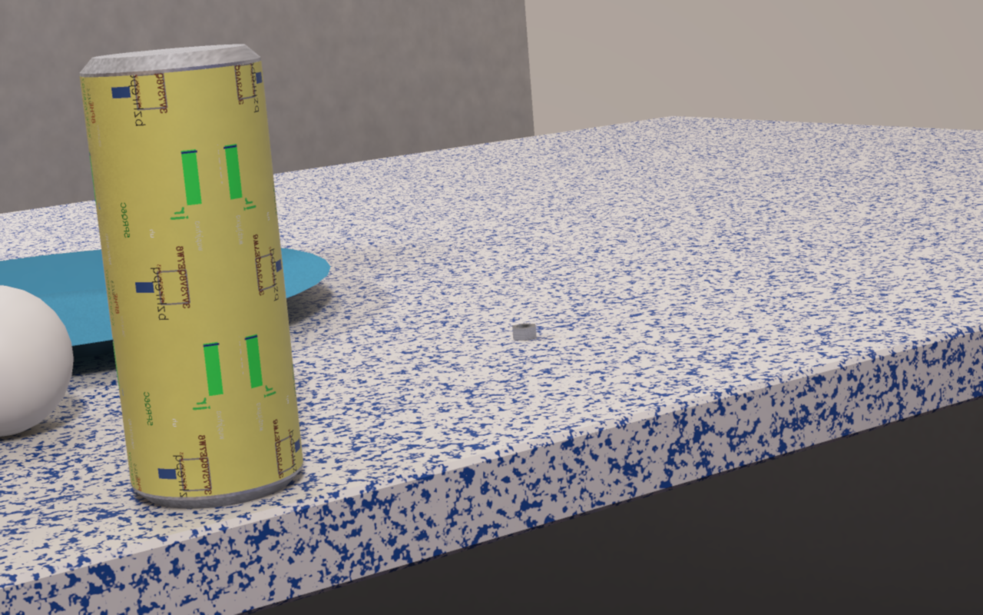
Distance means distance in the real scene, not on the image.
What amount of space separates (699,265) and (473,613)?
2190mm

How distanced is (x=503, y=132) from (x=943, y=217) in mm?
4988

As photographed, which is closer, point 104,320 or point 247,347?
point 247,347

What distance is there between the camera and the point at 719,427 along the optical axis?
0.587m

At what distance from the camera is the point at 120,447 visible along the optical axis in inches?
22.78

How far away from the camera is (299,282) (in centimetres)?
78.5

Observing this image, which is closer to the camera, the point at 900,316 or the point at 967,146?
the point at 900,316

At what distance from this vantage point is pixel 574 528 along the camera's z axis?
333.7 centimetres

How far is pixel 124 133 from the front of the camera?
47.9 centimetres

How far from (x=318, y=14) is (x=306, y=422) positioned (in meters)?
4.598

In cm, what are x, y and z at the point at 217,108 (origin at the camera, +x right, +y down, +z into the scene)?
(-7.8, -5.7, 48.0)

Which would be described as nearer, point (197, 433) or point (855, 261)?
point (197, 433)

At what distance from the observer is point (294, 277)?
2.634 ft

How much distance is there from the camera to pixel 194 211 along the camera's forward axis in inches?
18.96

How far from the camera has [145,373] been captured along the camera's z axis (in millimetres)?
494

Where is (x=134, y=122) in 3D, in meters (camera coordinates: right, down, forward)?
(-0.101, -0.052, 0.477)
